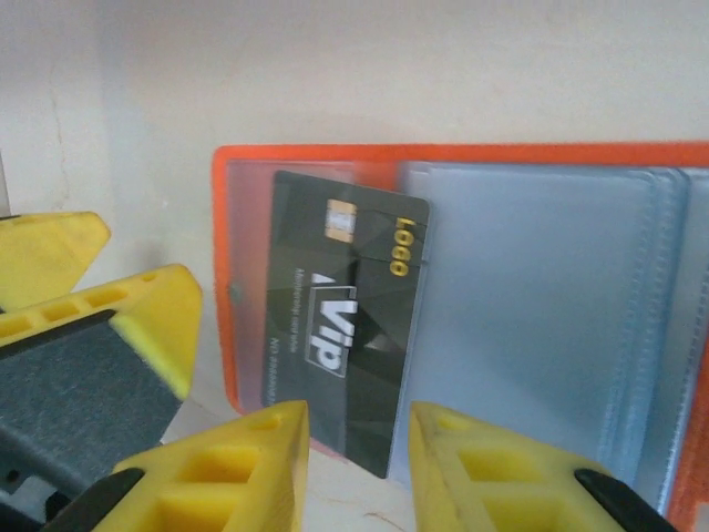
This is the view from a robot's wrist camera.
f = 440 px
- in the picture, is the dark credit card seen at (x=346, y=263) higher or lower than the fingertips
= higher
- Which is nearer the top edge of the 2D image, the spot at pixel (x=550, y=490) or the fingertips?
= the fingertips
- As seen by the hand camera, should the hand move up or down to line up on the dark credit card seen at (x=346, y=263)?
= up
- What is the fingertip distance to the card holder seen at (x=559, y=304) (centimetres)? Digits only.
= 5.2
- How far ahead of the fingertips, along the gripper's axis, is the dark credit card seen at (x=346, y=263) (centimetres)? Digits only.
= 5.3
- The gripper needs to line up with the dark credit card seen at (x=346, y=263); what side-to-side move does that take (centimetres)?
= 0.4 left
